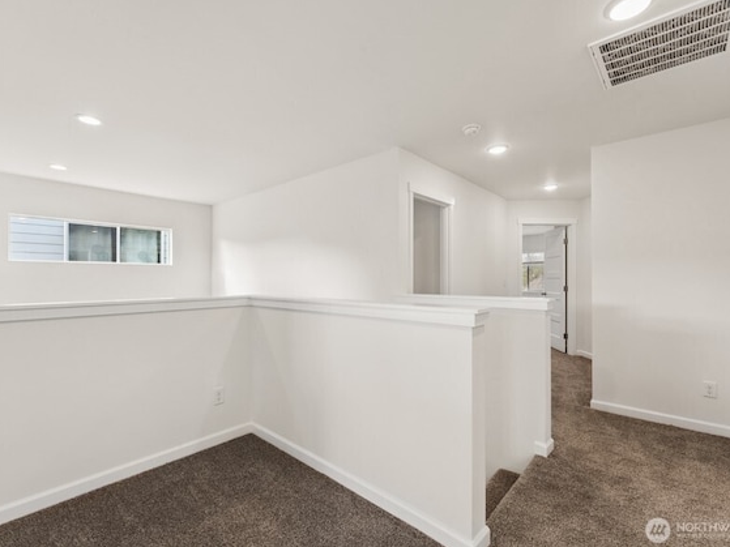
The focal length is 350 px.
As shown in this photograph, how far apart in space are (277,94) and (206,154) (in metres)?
1.52

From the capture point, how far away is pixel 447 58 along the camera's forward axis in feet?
6.41

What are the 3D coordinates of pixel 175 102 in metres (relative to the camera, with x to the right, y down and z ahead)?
(-1.33, -1.19, 2.44)

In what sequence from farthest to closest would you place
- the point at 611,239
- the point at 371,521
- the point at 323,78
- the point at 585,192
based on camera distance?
the point at 585,192, the point at 611,239, the point at 323,78, the point at 371,521

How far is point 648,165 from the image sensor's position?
309 cm

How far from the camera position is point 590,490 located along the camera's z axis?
80.3 inches

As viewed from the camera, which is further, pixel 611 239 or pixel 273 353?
pixel 611 239

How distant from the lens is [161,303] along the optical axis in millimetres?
2330

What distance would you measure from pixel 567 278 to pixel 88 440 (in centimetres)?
609

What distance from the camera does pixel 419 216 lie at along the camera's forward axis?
470 cm

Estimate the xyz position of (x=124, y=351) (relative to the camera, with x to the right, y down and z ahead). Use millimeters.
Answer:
(-1515, 492, 2186)

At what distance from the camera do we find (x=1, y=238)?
13.2 ft

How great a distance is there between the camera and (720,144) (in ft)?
9.17

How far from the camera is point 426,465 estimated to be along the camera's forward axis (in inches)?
68.7

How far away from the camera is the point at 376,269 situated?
3430 millimetres

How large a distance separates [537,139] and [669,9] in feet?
5.02

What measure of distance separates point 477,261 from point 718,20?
10.6ft

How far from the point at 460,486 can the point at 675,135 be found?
130 inches

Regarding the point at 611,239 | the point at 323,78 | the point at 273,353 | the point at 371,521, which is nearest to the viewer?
the point at 371,521

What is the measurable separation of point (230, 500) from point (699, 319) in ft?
12.0

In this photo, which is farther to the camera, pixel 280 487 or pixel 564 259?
pixel 564 259

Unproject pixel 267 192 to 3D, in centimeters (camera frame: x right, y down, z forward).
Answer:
(-136, -112, 484)

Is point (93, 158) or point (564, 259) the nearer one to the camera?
point (93, 158)
